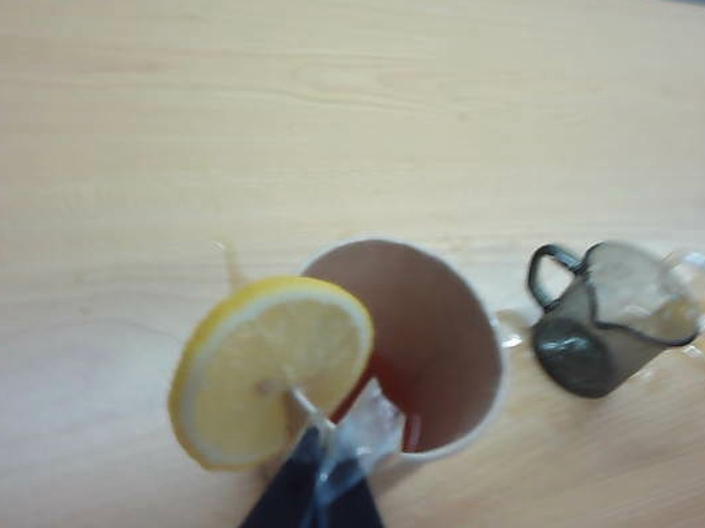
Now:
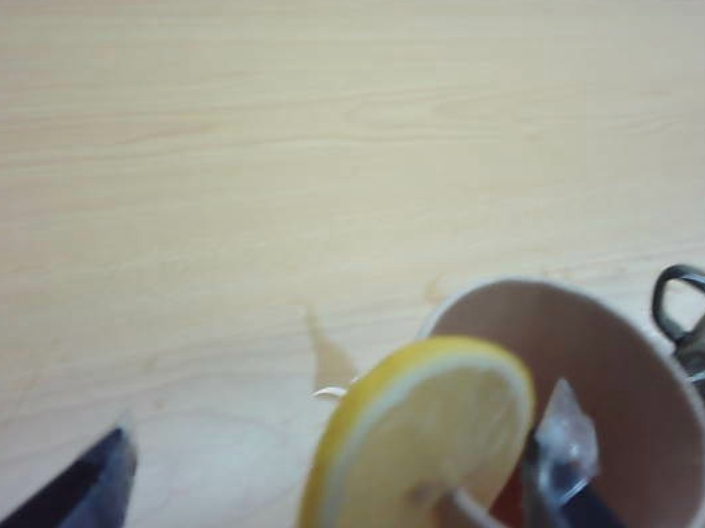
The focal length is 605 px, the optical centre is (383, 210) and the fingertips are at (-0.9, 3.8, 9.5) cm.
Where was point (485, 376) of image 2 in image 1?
[328, 308]
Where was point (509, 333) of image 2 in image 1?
[375, 283]
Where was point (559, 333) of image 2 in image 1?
[415, 287]
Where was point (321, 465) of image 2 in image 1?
[187, 359]
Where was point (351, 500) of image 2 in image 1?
[209, 384]
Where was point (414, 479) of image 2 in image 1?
[260, 376]
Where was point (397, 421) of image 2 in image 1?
[249, 333]
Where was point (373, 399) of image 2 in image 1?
[231, 314]
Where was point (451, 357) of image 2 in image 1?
[300, 290]
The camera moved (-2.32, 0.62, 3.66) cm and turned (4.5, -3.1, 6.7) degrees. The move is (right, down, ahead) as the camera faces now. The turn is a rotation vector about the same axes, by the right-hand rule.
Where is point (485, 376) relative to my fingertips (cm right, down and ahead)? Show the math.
Match in image 1: (328, 308)
Lens distortion: small
Without the rotation = (328, 308) rotated by (-4.5, 3.1, -6.7) degrees = (375, 361)
Parallax in x = 375 - 485 = -110 px
Pixels from centre = 375 - 383 = -8 px
Depth = (focal length × move right - pixels from centre × move ahead) / parallax = (605 × (-2.32) - (-8) × 3.66) / (-110) = (-1403.6 - (-29.28)) / (-110) = -1374.32 / (-110) = 12.5 cm
Right of the camera = (x - centre x) × depth / focal length = (485 - 383) × 12.5 / 605 = 2.1 cm
Down from the camera = (y - centre y) × depth / focal length = (376 - 210) × 12.5 / 605 = 3.4 cm
From the fingertips = (right, down, depth) - fingertips = (2.1, 3.4, 12.5) - (-0.9, 3.8, 9.5) = (3.0, -0.4, 3.0) cm
Would the fingertips close on that exact spot? no
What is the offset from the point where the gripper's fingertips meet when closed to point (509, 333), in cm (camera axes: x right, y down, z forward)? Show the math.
Match in image 1: (375, 283)
Lens distortion: small
Without the rotation = (375, 283) rotated by (-4.5, 3.1, -6.7) degrees = (419, 330)
Parallax in x = 419 - 509 = -90 px
Pixels from centre = 419 - 383 = 36 px
Depth = (focal length × move right - pixels from centre × move ahead) / parallax = (605 × (-2.32) - 36 × 3.66) / (-90) = (-1403.6 - 131.76) / (-90) = -1535.36 / (-90) = 17.1 cm
Right of the camera = (x - centre x) × depth / focal length = (509 - 383) × 17.1 / 605 = 3.6 cm
Down from the camera = (y - centre y) × depth / focal length = (333 - 210) × 17.1 / 605 = 3.5 cm
From the fingertips = (right, down, depth) - fingertips = (3.6, 3.5, 17.1) - (-0.9, 3.8, 9.5) = (4.5, -0.3, 7.6) cm
Would the fingertips close on that exact spot? no
